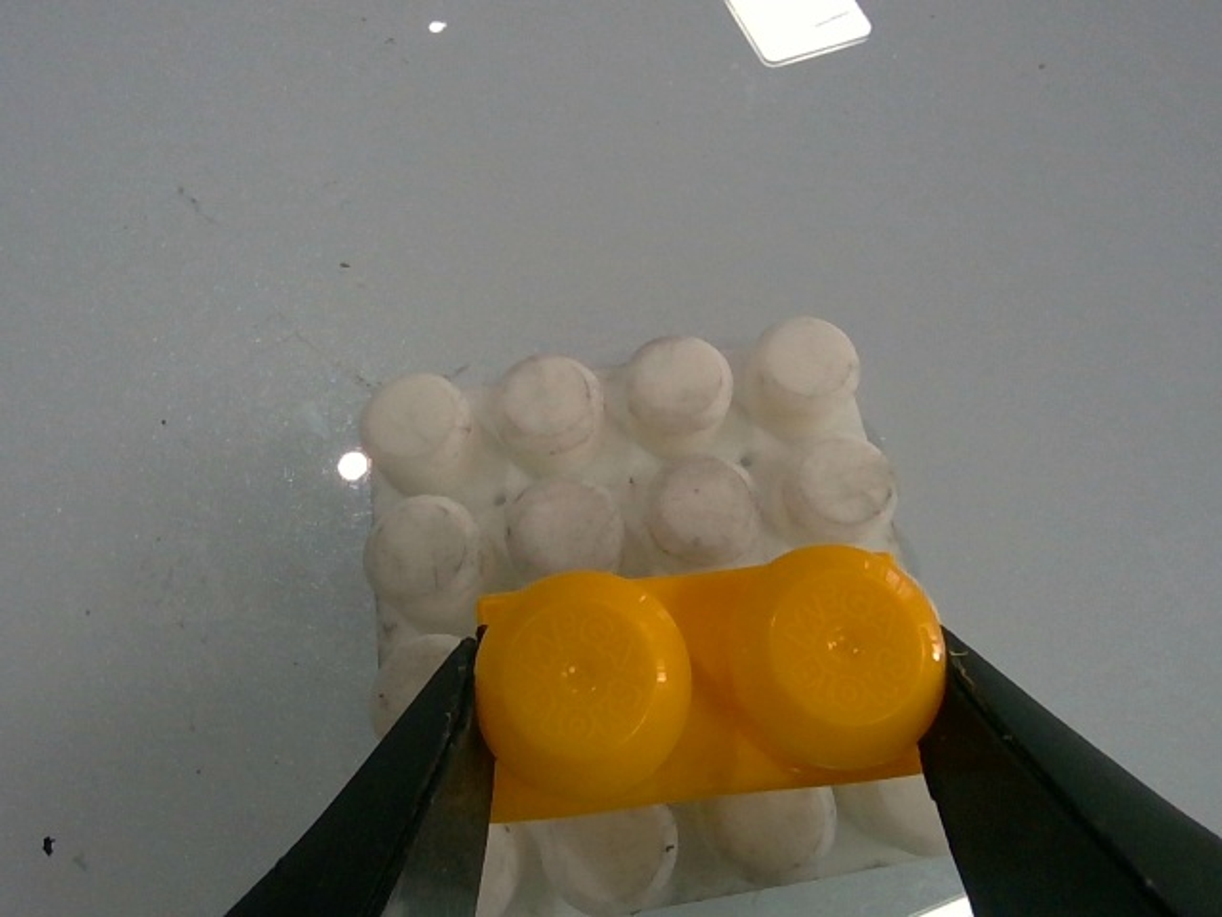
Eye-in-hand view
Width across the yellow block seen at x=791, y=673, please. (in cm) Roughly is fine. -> 3 cm
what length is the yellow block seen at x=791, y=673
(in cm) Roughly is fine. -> 5 cm
